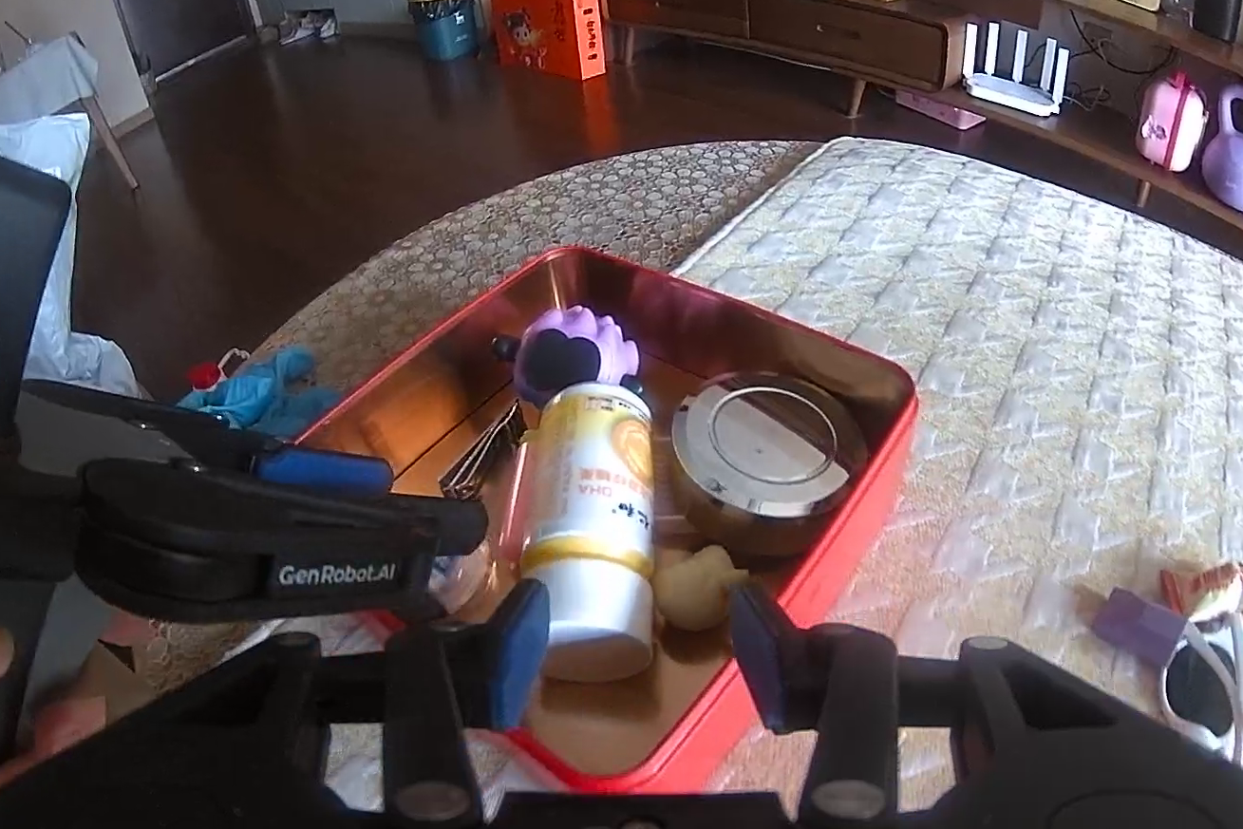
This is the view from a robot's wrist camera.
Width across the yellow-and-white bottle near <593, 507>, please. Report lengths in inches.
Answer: ~1.7in
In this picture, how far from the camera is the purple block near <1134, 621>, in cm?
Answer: ~21.5cm
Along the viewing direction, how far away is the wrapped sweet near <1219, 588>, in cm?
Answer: ~20.9cm
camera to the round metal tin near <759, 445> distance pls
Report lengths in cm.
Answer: ~26.1cm
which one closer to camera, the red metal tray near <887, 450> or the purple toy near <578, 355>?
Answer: the red metal tray
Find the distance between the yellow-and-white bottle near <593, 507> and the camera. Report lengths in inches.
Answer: ~9.0in
